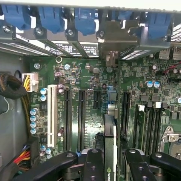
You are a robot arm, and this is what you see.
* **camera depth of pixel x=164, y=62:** 197 millimetres
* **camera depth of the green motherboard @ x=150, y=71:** 201 millimetres
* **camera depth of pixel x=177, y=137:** 207 millimetres
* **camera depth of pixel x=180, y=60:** 184 millimetres
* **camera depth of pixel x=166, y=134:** 208 millimetres
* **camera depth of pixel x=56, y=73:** 208 millimetres
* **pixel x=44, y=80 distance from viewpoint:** 211 millimetres
